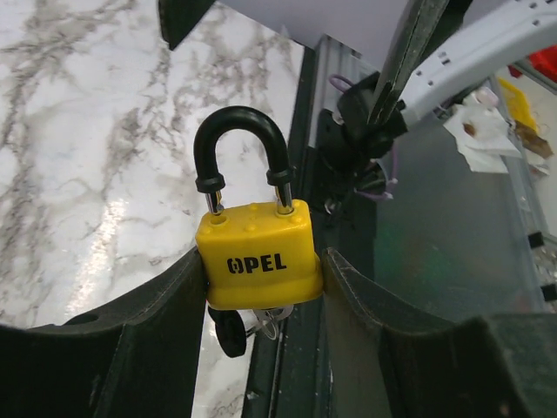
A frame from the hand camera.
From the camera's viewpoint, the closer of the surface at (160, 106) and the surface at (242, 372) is the surface at (242, 372).
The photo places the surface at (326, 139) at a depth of 51.1 cm.
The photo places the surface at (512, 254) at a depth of 64.1 cm.
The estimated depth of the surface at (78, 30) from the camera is 44.2 cm.
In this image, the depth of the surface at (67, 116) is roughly 38.6 cm.
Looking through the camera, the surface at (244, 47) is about 57.0 cm away.
